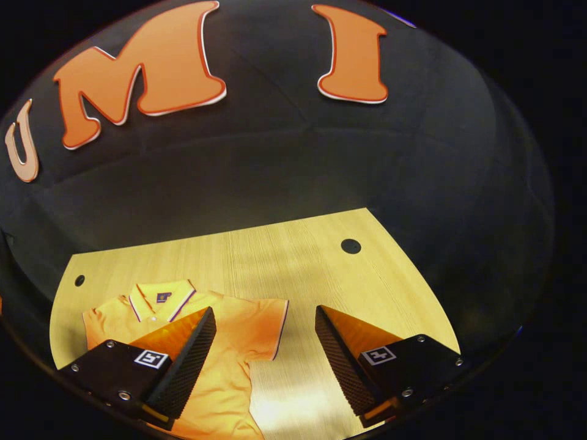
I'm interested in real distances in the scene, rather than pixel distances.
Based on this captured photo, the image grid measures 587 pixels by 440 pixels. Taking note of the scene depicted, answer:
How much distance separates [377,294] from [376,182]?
32.6 cm

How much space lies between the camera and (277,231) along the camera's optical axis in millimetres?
525

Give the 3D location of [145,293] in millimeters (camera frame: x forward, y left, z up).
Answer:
(331, 338, -199)

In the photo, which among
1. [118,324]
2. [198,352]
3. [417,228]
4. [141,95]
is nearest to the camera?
[198,352]

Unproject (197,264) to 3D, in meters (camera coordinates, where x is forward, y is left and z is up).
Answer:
(0.428, 0.232, -0.126)

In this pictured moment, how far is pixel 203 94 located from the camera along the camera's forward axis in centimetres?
23.3

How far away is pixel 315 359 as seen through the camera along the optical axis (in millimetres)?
258

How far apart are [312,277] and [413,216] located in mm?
407

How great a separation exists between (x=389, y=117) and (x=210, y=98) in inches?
14.42

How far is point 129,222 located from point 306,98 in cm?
53.9

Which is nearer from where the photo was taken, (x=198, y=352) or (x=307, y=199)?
(x=198, y=352)

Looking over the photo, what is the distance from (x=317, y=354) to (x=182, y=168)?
0.476 meters

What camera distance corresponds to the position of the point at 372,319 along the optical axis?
31.8 centimetres

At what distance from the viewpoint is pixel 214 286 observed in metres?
0.381

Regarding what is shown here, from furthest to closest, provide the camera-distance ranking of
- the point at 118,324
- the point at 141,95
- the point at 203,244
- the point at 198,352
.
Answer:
the point at 203,244 → the point at 118,324 → the point at 141,95 → the point at 198,352

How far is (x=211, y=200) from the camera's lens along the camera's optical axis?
42.3 centimetres

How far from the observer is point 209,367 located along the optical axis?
8.91 inches

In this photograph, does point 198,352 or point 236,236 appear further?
point 236,236

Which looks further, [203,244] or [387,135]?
[203,244]

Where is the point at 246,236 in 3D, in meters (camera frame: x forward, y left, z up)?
(0.510, 0.126, -0.051)

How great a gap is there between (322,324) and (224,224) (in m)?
0.432

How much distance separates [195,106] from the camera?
0.245m

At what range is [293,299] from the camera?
0.364 metres
